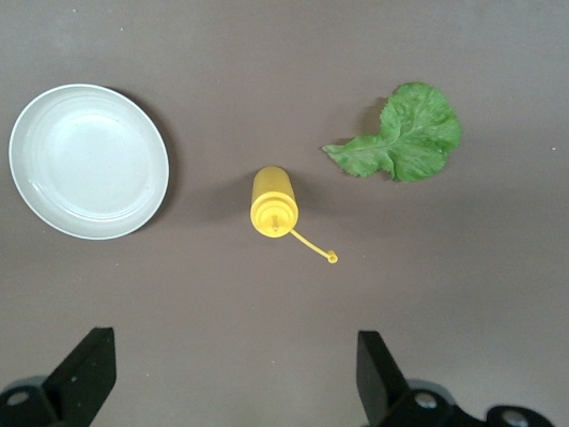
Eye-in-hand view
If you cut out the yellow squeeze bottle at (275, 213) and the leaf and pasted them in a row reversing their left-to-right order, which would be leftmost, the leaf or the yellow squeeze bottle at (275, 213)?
the leaf
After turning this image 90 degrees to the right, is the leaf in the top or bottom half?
bottom
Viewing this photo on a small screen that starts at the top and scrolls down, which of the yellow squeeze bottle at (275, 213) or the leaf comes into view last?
the yellow squeeze bottle
